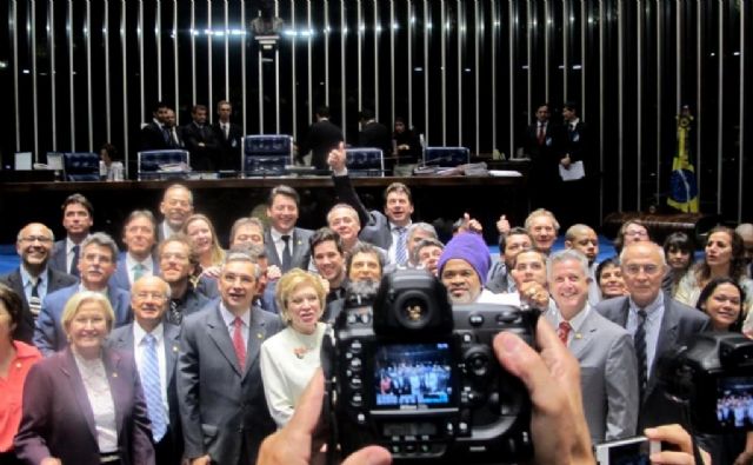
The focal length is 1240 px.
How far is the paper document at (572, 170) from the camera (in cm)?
1157.8
